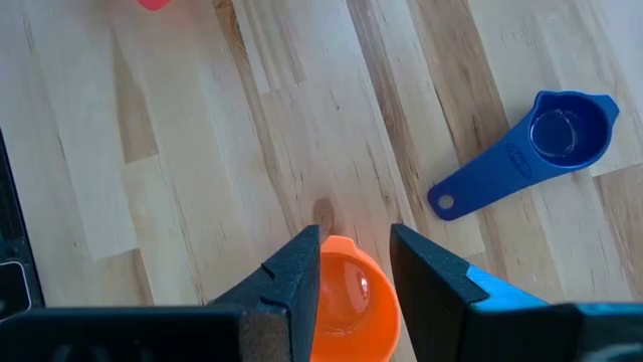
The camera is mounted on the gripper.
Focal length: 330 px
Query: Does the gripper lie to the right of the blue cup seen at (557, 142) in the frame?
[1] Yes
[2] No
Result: 2
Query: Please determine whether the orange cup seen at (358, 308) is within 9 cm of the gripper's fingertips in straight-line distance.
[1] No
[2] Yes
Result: 1
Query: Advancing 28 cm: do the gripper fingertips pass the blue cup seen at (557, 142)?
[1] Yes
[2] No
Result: 1
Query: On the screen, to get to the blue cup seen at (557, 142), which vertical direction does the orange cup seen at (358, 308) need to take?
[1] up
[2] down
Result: 1
